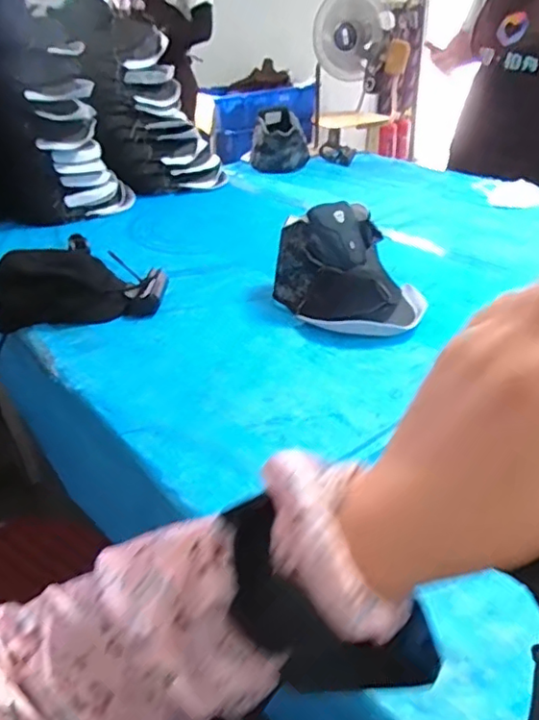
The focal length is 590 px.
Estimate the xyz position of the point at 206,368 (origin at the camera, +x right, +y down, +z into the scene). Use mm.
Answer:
(-88, 12, 824)

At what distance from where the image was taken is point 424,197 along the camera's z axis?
1.46m

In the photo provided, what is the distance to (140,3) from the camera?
240.1cm

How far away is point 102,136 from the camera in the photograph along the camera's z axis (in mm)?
1528

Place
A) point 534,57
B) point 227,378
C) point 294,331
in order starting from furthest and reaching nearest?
point 534,57 → point 294,331 → point 227,378

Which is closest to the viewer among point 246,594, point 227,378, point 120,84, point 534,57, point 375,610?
point 375,610

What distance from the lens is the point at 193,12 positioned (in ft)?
8.06

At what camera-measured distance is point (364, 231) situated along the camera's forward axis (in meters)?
0.92

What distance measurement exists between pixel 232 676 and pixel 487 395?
14.9 cm

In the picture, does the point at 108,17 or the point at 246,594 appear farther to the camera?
the point at 108,17

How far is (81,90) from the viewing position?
134.4 cm

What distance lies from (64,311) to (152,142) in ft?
2.45

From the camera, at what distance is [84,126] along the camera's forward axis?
141.5 centimetres

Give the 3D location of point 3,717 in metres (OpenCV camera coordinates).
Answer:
(-0.112, 0.150, 0.249)

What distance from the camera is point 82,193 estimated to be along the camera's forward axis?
1.50 m

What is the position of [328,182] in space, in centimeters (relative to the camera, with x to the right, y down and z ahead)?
(16.1, -48.8, 162.5)

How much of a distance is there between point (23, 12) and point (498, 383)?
1.38 meters

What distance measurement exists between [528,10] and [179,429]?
136.1cm

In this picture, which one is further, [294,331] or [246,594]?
[294,331]

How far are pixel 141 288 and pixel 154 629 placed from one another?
2.658ft

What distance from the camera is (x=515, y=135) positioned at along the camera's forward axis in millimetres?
1549

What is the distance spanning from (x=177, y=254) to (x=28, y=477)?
37.10 inches
